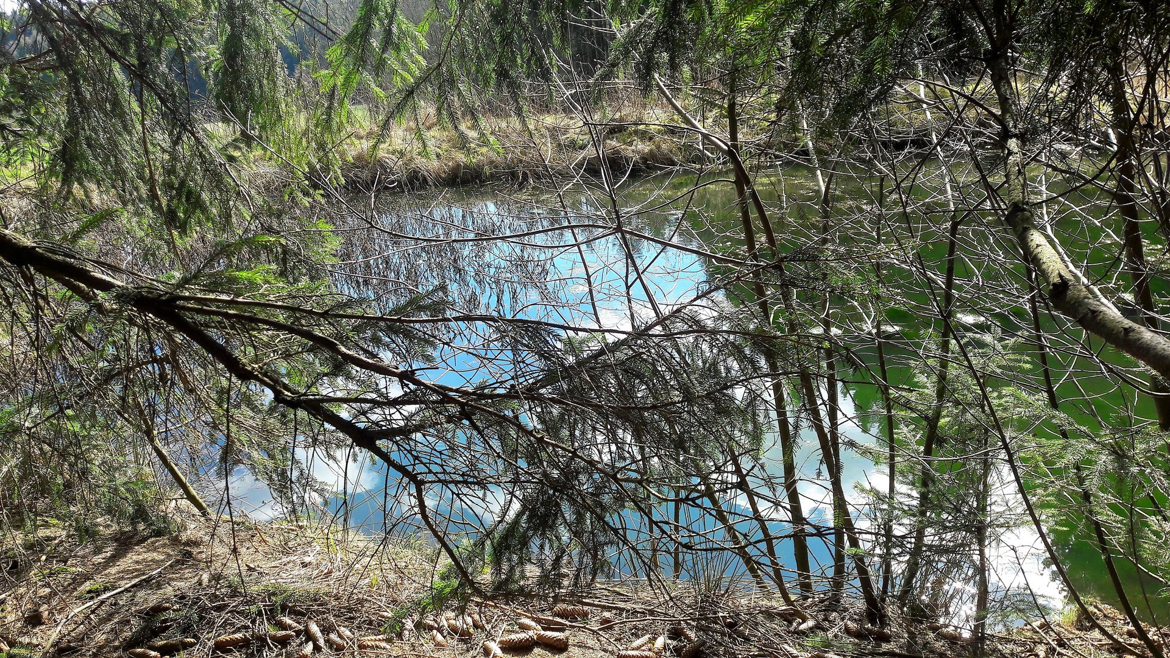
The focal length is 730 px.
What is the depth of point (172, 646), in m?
3.023
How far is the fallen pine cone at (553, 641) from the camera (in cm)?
307.8
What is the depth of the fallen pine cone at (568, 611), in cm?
334.8
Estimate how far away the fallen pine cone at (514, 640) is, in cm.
305.1
